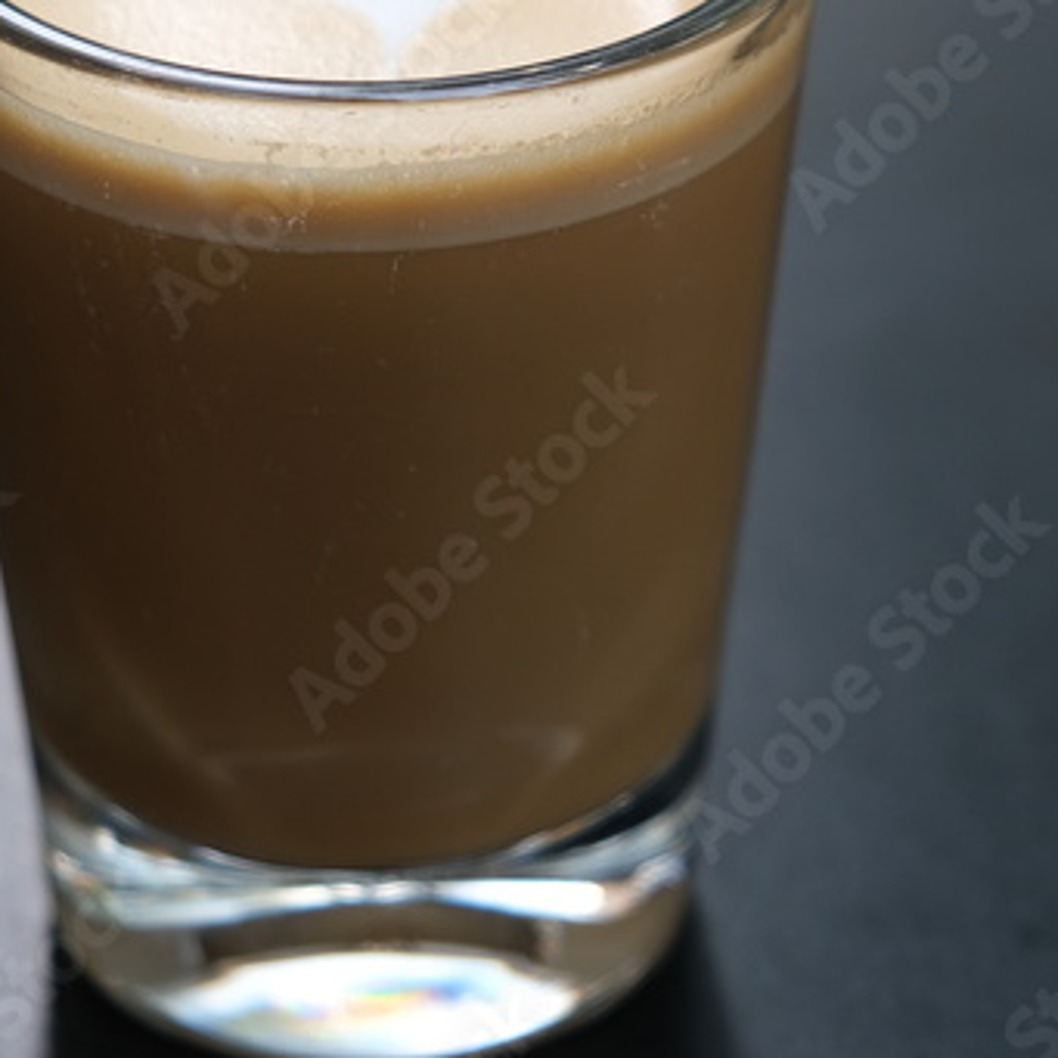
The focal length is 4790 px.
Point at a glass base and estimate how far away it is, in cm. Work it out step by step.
Location: (370, 932)
Edges: (66, 938), (681, 919)
Apparent span = sqrt((681 - 66)^2 + (938 - 919)^2) = 615 px
True span ≈ 4.8 cm
Distance from the camera = focal length * true span / apparent span = 4790 * 4.8 / 615 = 37.4 cm
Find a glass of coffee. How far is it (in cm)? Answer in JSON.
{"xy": [364, 333], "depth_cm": 34.5}
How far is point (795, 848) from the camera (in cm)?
39.8
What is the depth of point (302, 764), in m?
0.368
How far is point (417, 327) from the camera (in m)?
0.345
